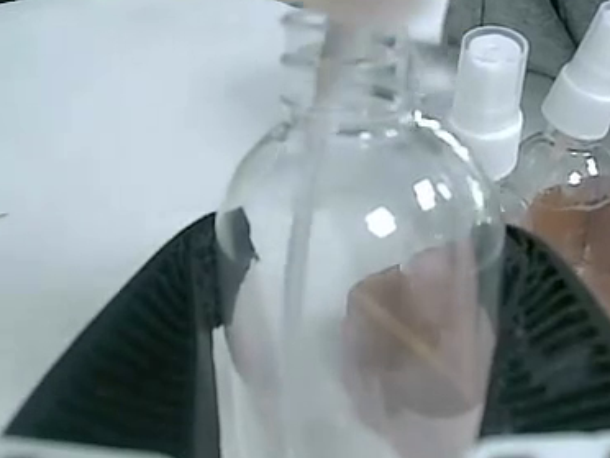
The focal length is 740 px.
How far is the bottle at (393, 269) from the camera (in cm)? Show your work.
Real span ≈ 4.2 cm
Endpoints: (220, 269), (499, 269)
Span in the image = 499 − 220 = 279 px
Distance = focal length × real span / span in the image = 740 × 4.2 / 279 = 11.1 cm
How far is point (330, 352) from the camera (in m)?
0.11
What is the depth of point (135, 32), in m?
0.59
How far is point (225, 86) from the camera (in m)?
0.51
